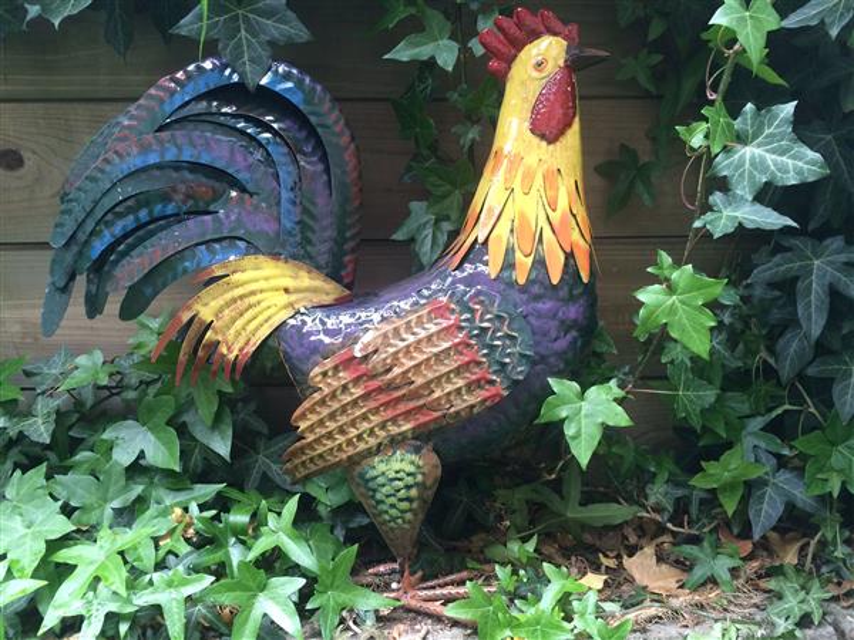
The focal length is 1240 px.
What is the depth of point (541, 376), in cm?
116.6
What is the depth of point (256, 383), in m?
1.44
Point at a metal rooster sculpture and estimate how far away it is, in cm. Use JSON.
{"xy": [303, 265], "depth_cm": 122.5}
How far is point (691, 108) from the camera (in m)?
1.38
